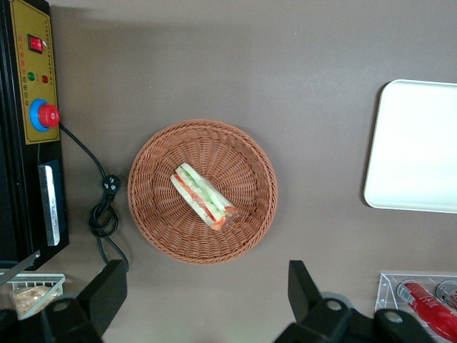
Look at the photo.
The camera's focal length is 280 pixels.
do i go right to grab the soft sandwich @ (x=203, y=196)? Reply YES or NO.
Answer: NO
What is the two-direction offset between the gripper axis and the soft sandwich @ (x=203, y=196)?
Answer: left 1.3 inches, down 1.6 inches
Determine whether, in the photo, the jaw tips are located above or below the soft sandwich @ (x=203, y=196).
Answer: below
